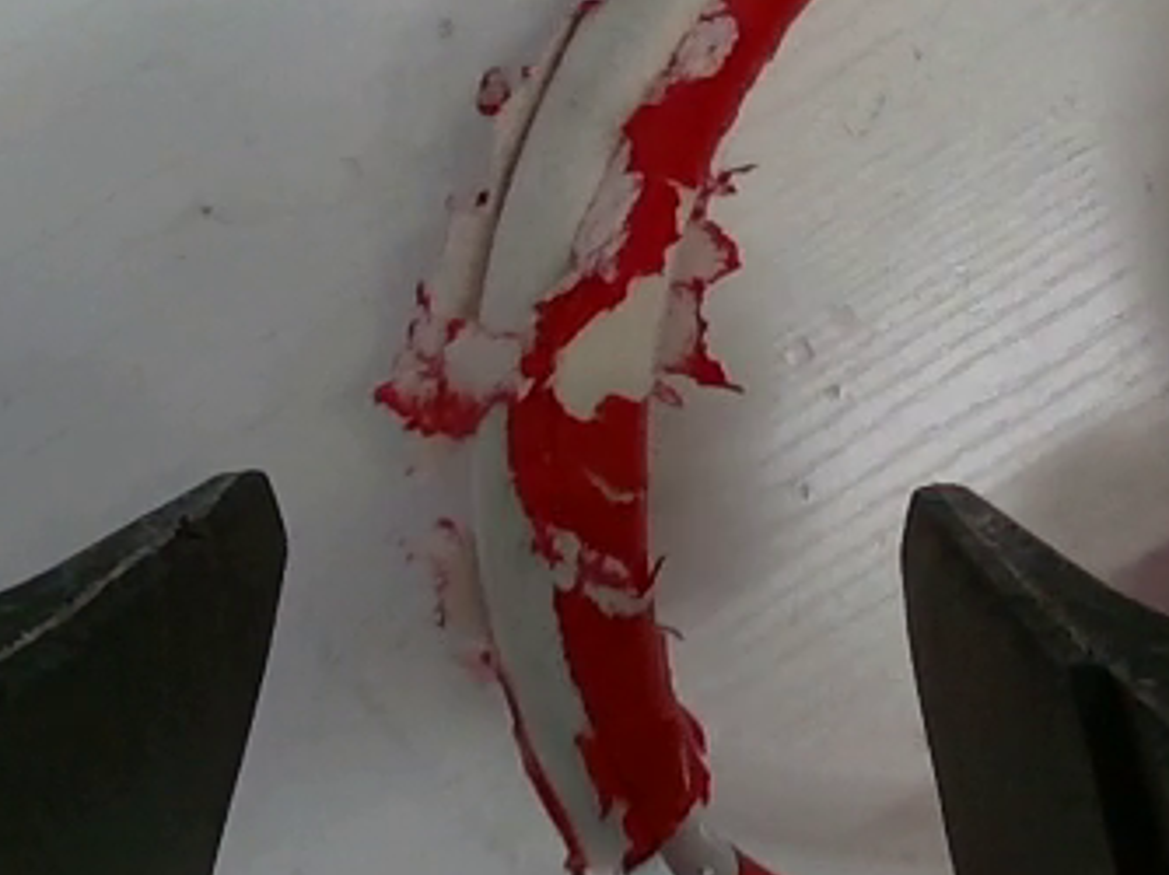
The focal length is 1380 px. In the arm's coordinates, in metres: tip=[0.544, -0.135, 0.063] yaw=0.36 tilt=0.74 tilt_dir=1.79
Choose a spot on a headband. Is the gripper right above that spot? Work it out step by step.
Headband: pixel (624, 204)
Where the gripper would land: (585, 511)
Gap right in the image ≈ 0.005 m
Gap up in the image ≈ 0.032 m
Image right, in the arm's axes = (cos(yaw), sin(yaw)) = (cos(0.36), sin(0.36)) = (0.936, 0.352)
Image up, in the arm's axes = (-sin(yaw), cos(yaw)) = (-0.352, 0.936)
Move = gap right · image right + gap up · image up = 0.005 · (0.936, 0.352) + 0.032 · (-0.352, 0.936) = (-0.007, 0.032) m
New position = tip + move = (0.544, -0.135) + (-0.007, 0.032) = (0.537, -0.103) m
Distance to move = √((-0.007)² + 0.032²) = 0.033 m
Lined up (within 0.02 m)? 0.033 ≥ 0.02, so no
